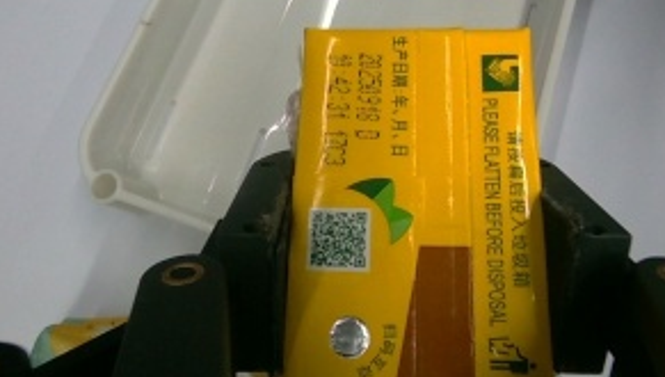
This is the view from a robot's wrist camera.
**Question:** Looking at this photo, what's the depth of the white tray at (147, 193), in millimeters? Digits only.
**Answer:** 252

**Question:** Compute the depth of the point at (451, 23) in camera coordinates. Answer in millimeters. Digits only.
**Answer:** 272

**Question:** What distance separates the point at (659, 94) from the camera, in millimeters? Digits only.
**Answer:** 250

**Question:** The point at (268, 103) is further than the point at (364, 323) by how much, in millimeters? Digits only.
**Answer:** 194

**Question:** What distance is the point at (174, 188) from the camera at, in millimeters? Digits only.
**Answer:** 270

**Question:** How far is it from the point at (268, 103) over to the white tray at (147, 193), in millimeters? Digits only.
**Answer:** 78

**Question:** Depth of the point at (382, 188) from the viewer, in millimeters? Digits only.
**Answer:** 85

